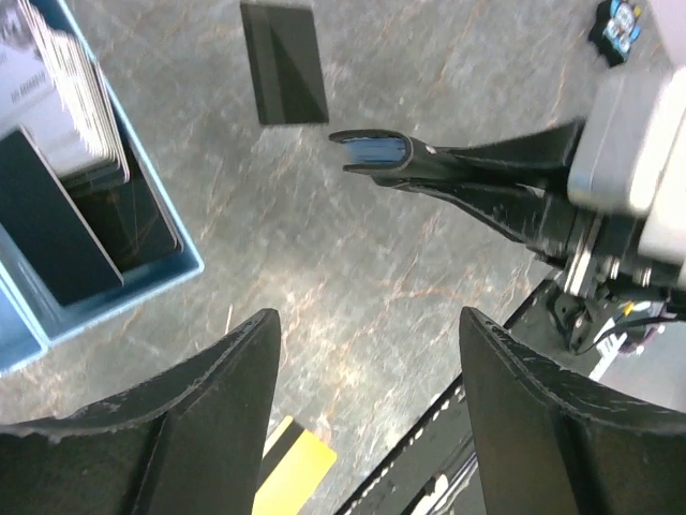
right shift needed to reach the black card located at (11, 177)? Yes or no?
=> No
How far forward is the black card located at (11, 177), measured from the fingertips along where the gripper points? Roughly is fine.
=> Roughly 9 cm
